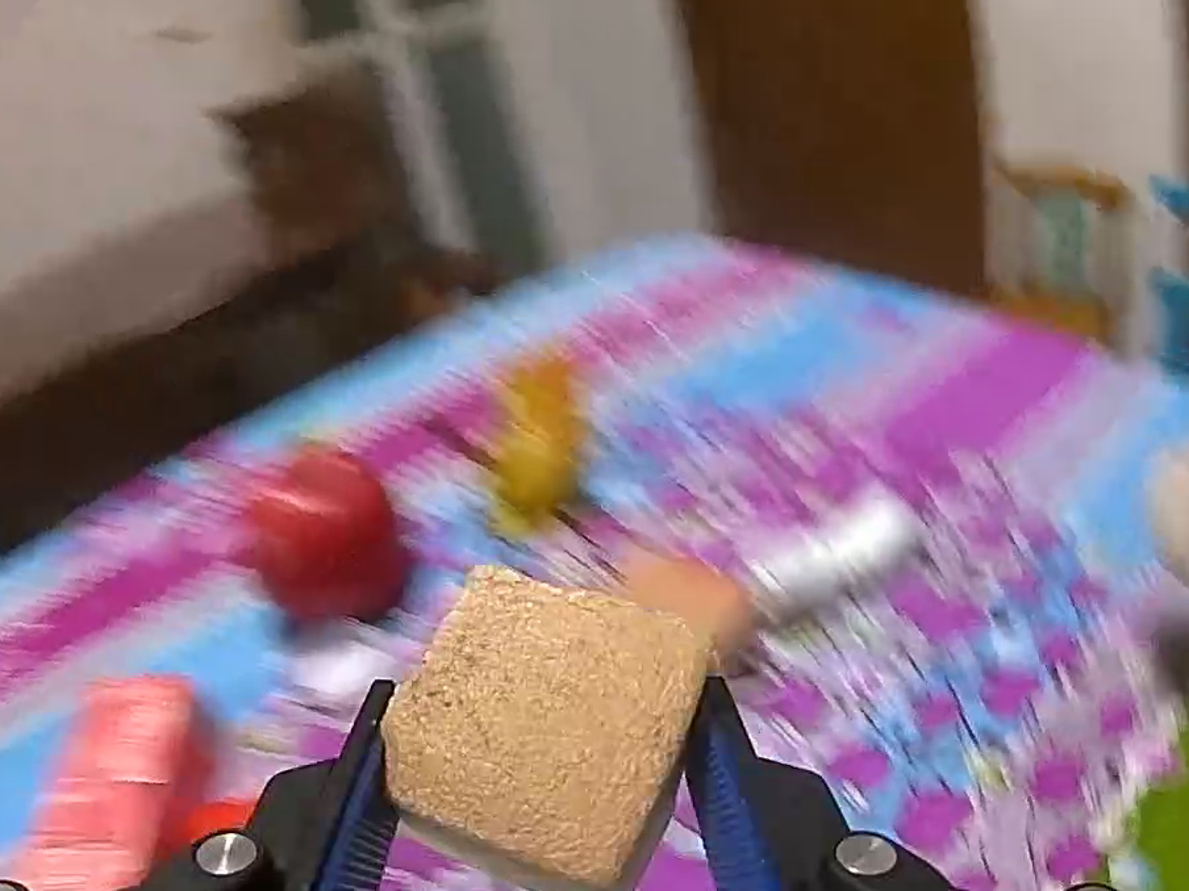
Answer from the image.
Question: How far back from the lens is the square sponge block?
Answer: 4 inches

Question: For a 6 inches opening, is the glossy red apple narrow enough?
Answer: yep

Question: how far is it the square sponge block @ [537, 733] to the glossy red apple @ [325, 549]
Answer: 10 inches

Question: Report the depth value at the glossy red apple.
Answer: 13 inches

